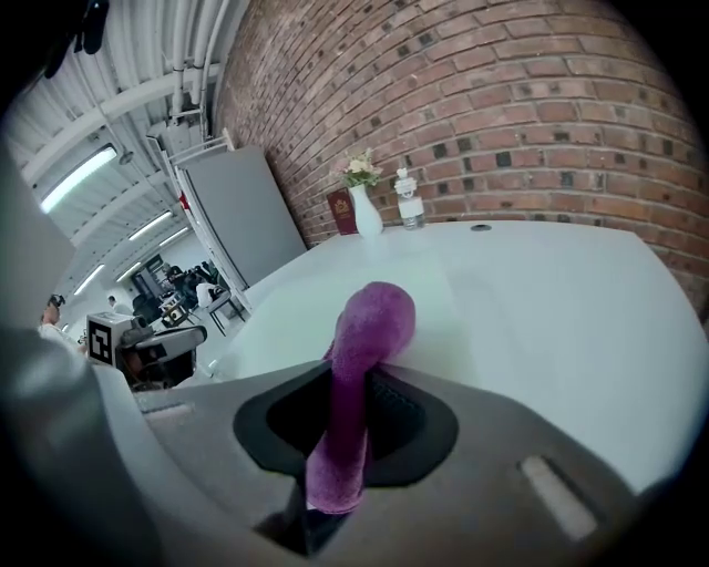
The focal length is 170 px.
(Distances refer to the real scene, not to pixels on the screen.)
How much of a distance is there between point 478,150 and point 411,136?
21.1cm

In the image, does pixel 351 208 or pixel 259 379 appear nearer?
pixel 259 379

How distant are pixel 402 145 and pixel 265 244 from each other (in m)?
0.938

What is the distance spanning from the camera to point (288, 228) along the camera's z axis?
1107 millimetres

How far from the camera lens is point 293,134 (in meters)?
0.726

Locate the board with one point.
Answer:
(332, 305)

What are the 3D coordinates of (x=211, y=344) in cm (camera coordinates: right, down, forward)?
(-197.6, 95.8, 190.6)

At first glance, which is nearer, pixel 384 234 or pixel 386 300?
pixel 386 300

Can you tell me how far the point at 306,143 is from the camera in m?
0.713

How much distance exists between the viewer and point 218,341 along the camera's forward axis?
193.0 cm

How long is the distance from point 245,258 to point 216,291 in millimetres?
3220

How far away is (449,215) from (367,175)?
1.028 ft

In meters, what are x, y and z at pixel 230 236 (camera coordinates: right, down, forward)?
(-0.702, -0.250, 0.863)

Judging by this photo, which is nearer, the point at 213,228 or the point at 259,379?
the point at 259,379

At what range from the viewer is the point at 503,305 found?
18.2 cm

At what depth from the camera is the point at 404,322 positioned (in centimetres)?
11.1

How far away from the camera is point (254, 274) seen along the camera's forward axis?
98.8 cm

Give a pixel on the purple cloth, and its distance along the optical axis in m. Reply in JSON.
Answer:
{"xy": [361, 366], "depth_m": 0.088}

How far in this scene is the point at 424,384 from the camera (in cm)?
6.7
